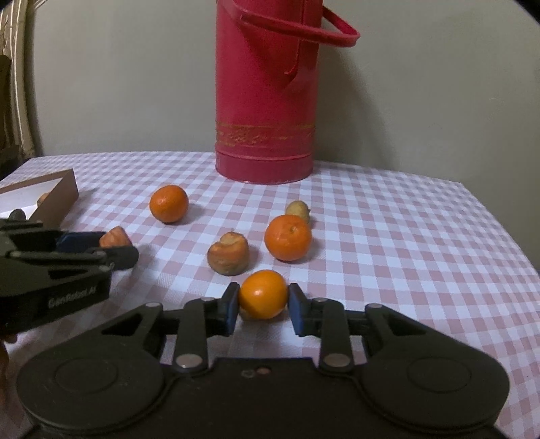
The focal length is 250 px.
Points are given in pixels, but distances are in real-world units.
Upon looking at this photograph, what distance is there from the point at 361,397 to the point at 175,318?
71 millimetres

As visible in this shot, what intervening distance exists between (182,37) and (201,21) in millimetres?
49

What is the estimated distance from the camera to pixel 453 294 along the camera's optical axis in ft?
0.567

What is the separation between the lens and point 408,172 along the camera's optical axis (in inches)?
16.75

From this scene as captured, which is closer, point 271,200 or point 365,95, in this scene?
point 271,200

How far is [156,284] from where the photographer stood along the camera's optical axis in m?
0.182

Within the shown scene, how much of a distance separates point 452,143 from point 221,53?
1.441ft

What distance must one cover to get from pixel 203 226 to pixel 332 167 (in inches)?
9.79

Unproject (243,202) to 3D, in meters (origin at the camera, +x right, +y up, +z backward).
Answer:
(-0.025, 0.031, -0.292)

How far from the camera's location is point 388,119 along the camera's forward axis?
38.2 centimetres

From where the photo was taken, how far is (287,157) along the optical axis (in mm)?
319

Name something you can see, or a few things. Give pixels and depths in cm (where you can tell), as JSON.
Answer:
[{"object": "brownish chunk", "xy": [228, 257], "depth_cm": 18.6}, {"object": "pale nub", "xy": [298, 211]}, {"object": "small mandarin", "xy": [263, 299], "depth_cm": 12.8}]

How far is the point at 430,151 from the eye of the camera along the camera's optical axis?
0.392 m

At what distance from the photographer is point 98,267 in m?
0.126

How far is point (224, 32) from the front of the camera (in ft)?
0.795

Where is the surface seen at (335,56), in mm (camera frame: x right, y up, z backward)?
(118, 289, -340)

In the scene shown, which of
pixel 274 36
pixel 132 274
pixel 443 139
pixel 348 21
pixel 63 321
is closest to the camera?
pixel 63 321

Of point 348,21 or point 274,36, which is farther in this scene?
point 348,21
